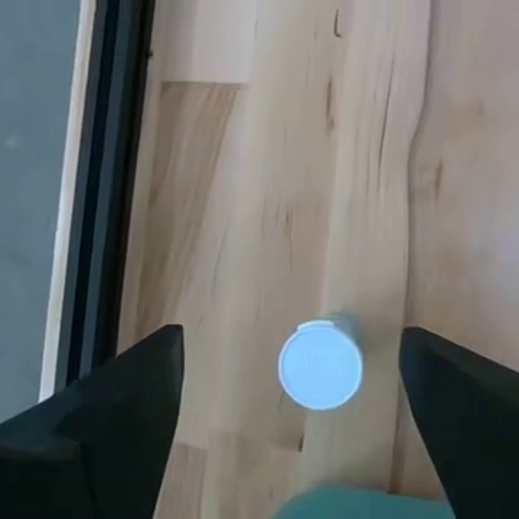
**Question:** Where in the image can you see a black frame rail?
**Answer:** 111,172

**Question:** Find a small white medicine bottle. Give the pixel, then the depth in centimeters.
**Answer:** 320,366, 14.2 centimeters

